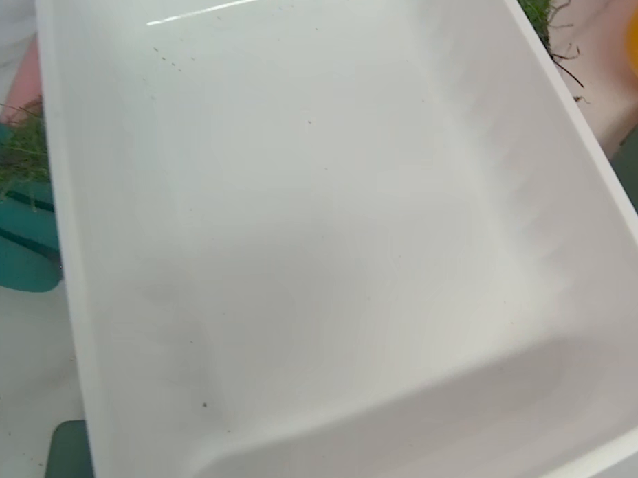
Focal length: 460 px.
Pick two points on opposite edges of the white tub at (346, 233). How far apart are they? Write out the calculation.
Physical span ≈ 25.3 cm
Opposite edges: (70, 315), (570, 98)
Apparent span = √((570 - 70)² + (315 - 98)²) = 545 px
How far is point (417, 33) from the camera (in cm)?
34.2
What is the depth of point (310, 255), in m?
0.278
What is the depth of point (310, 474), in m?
0.237
